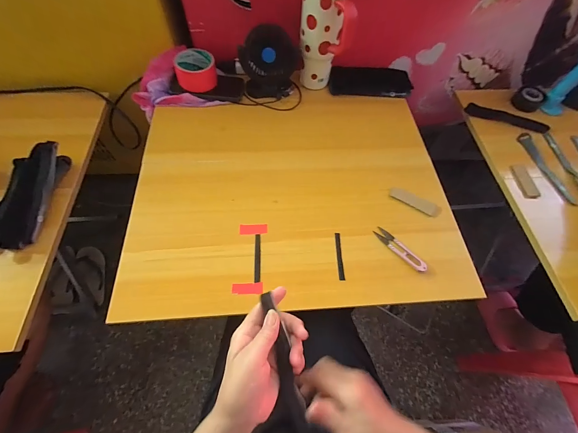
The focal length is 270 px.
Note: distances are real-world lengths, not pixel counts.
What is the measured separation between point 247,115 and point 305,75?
6.82 inches

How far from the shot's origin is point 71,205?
54.4 cm

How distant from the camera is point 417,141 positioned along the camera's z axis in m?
0.587

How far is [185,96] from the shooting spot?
2.007 ft

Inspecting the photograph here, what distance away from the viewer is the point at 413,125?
604mm

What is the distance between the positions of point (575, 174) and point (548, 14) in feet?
1.198

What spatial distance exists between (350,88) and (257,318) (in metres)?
0.651

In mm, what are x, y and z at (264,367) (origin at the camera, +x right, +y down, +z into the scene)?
(-26, 158, 279)

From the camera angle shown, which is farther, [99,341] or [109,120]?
[99,341]

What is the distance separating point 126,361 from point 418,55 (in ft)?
4.030

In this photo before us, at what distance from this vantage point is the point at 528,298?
2.360 feet

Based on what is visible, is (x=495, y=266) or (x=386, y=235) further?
(x=495, y=266)

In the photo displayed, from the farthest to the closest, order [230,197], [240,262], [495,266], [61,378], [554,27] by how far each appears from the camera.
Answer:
1. [495,266]
2. [61,378]
3. [554,27]
4. [230,197]
5. [240,262]

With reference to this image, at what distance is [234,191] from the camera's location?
505 millimetres

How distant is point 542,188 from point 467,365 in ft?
2.152

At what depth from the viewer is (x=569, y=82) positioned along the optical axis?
0.654m

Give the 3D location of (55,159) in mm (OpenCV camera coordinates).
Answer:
(-467, -114, 531)

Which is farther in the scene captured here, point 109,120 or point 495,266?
point 495,266

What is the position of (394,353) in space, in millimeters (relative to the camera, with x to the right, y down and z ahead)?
(356, 466, 898)

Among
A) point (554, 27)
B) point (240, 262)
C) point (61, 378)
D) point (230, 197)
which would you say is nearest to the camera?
point (240, 262)

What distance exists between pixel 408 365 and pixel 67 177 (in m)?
1.097

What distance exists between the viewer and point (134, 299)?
41.5cm

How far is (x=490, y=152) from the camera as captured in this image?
643 mm
